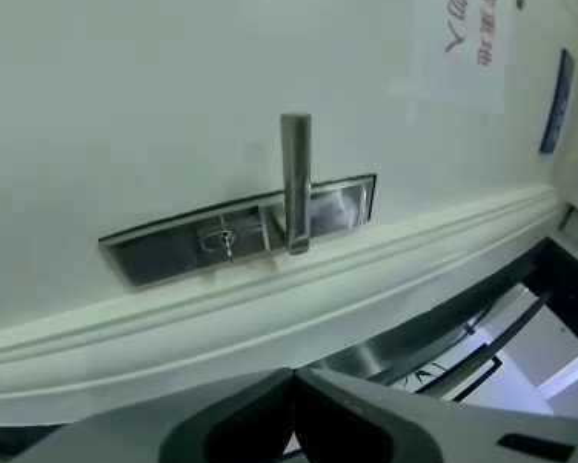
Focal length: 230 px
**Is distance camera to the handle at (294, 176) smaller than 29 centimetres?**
Yes.

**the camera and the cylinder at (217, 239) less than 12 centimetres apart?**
No.

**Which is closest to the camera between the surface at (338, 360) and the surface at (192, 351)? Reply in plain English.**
The surface at (192, 351), it seems.

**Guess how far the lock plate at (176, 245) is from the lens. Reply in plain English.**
I'd say 23.3 centimetres.

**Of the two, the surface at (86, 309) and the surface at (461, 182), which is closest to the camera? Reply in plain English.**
The surface at (86, 309) is closer.

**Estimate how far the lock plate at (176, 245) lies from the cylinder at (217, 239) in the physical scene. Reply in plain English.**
About 4.5 centimetres.

